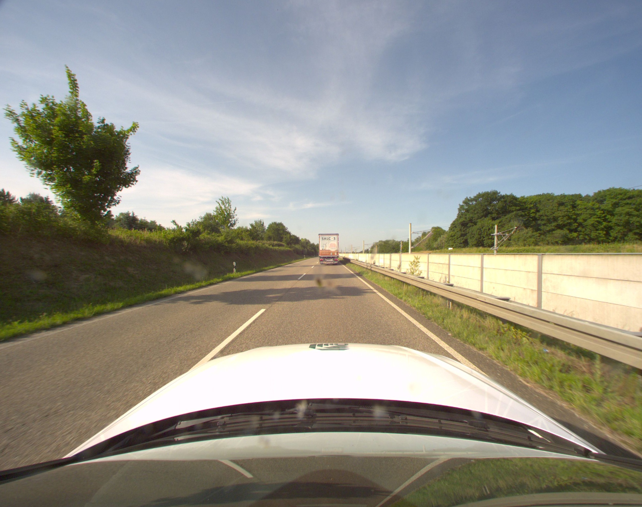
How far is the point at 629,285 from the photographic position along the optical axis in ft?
31.1

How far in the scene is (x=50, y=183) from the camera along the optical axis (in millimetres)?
11138

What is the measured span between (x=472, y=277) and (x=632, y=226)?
324ft

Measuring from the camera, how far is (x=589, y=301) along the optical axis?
35.8 feet

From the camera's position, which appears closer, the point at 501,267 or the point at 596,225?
the point at 501,267

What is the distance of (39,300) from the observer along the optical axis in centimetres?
726

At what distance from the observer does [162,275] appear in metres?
13.0

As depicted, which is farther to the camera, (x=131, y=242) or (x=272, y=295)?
(x=131, y=242)

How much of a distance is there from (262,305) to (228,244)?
20.7 meters

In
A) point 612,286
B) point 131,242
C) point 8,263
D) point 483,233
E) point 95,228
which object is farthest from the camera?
point 483,233

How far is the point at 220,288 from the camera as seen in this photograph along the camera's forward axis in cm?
1073

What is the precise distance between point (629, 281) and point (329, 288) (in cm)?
1186

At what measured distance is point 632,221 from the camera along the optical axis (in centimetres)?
6937

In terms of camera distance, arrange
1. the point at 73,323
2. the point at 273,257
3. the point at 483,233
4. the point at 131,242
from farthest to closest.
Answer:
the point at 483,233 > the point at 273,257 > the point at 131,242 > the point at 73,323

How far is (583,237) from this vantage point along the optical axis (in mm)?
76717

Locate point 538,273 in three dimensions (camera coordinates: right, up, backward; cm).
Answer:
(1205, -118, -1358)

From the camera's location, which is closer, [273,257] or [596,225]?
[273,257]

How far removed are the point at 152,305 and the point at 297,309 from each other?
4366mm

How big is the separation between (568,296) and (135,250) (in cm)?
2319

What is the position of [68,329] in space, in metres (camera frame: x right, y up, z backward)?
(-5.22, -1.56, -4.89)

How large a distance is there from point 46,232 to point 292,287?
1019cm

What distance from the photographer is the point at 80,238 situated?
35.7 ft

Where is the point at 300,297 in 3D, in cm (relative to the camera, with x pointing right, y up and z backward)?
(-88, -157, -838)
